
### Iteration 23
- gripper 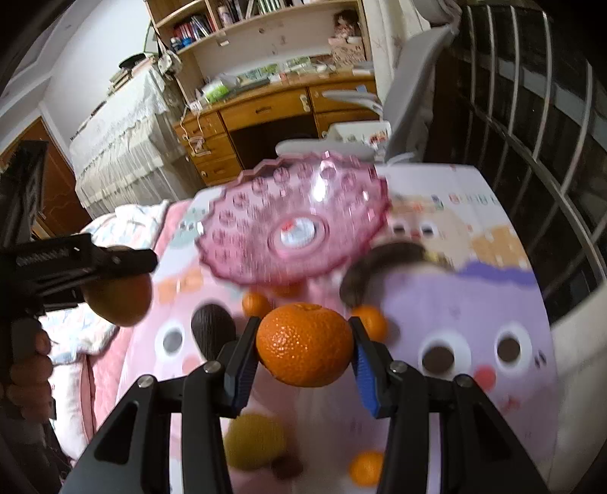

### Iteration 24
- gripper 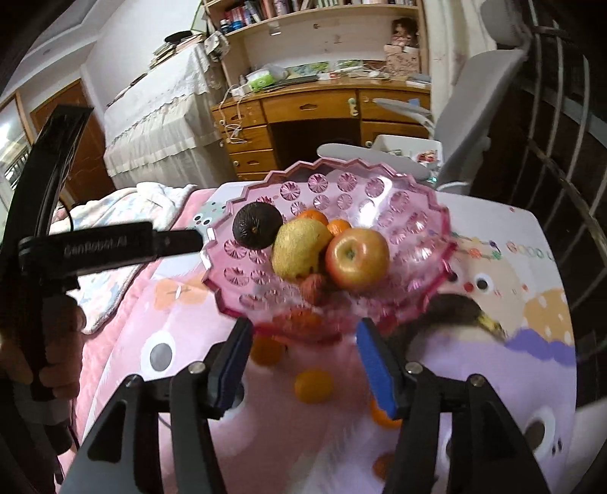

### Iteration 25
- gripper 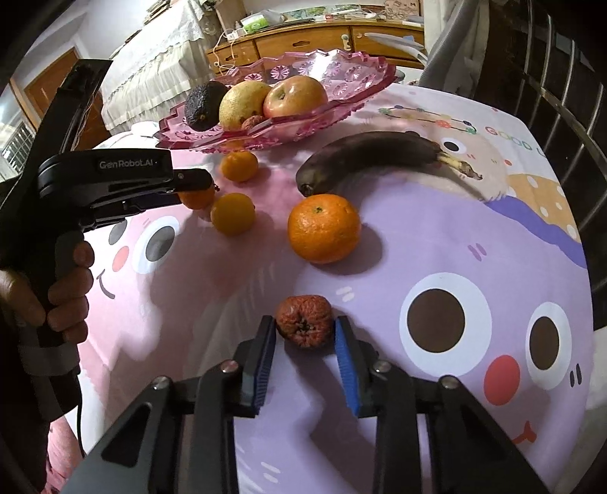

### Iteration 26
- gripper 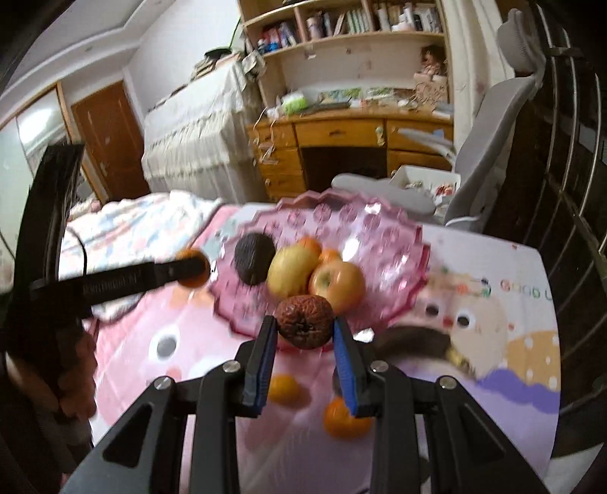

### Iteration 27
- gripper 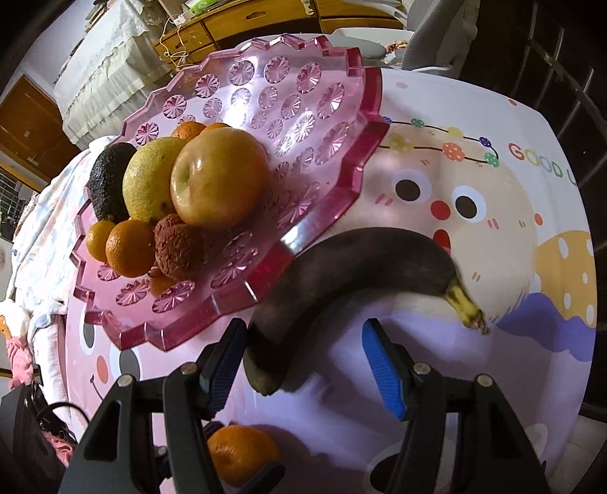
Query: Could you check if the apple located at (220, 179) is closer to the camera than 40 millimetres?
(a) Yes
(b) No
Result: (b)
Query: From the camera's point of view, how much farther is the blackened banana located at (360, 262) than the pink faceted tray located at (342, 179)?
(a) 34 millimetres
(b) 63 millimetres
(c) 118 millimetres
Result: (a)
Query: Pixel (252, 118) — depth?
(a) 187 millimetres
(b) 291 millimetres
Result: (a)
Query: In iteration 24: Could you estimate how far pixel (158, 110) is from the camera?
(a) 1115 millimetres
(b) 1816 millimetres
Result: (a)
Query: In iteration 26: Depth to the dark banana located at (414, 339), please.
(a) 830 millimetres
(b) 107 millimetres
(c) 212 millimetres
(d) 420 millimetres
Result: (c)
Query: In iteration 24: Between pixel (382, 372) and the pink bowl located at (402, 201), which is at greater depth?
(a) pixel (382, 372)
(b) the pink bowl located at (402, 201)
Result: (b)
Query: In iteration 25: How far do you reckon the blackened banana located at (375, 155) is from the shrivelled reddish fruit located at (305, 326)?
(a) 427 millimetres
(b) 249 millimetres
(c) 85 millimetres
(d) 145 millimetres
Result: (d)
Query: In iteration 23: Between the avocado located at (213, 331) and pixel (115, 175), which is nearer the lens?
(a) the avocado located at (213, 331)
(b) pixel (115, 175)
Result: (a)
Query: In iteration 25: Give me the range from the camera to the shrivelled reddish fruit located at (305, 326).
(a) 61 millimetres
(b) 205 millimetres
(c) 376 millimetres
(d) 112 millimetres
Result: (d)
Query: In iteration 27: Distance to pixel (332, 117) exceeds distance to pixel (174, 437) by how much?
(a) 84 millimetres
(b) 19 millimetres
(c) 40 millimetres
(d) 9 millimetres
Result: (a)
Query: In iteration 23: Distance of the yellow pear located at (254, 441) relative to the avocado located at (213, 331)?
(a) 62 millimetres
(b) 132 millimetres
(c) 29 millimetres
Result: (b)
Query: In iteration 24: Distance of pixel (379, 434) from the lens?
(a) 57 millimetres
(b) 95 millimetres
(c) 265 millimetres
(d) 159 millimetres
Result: (d)
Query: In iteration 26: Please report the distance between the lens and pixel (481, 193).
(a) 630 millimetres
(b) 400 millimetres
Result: (b)
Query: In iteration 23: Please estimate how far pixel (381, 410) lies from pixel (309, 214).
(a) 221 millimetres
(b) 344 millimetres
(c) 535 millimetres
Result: (b)
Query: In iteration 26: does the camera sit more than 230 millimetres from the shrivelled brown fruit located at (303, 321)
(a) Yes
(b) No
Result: (b)
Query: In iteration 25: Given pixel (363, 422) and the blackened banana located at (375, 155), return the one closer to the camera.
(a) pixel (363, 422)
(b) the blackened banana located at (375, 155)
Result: (a)
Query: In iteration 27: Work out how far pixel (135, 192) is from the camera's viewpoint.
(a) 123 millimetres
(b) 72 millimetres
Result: (a)
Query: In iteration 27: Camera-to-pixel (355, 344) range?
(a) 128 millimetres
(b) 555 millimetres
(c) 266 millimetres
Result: (a)
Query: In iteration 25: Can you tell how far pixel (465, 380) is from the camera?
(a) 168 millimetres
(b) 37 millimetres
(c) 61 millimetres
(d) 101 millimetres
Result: (d)
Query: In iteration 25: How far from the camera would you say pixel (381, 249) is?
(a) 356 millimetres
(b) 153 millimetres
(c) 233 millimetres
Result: (b)
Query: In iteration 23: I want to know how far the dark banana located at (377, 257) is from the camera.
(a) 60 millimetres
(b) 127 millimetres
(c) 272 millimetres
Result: (c)
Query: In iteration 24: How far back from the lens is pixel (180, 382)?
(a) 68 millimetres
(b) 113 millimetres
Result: (a)
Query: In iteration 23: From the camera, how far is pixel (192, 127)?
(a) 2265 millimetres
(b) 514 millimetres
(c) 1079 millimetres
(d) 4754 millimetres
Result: (c)
